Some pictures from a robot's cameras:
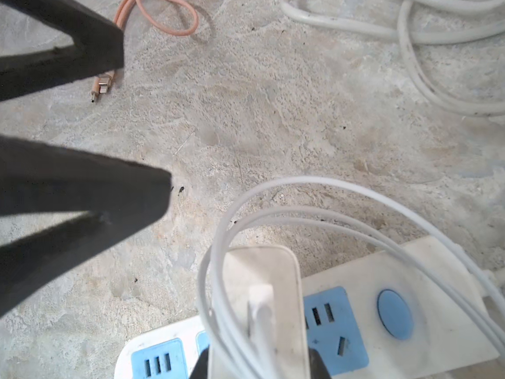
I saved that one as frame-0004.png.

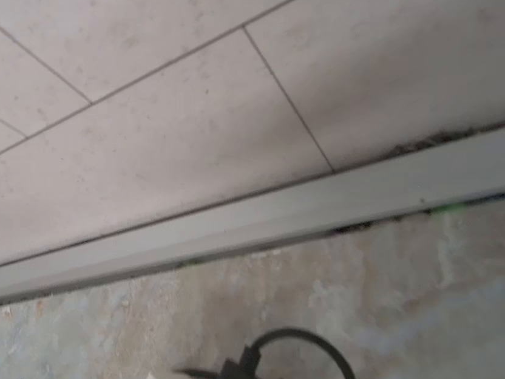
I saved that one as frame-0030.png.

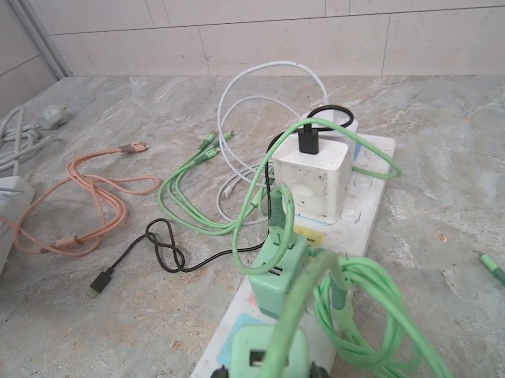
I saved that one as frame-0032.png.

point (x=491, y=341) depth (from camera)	0.177 metres
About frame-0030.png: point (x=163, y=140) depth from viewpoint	0.167 metres
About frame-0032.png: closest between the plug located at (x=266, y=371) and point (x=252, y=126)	The plug located at (x=266, y=371)
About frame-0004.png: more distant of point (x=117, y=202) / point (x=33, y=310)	Point (x=33, y=310)
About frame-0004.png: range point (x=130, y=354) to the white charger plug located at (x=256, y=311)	0.125 metres
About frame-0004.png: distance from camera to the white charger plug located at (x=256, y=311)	0.078 metres
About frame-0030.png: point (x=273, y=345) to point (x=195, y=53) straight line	0.102 metres
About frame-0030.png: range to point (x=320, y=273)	0.162 metres
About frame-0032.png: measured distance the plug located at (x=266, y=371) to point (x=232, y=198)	0.258 metres
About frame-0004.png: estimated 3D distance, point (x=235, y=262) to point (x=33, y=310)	0.234 metres
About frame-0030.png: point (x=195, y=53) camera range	0.128 metres
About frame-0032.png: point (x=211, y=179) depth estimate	0.361 metres
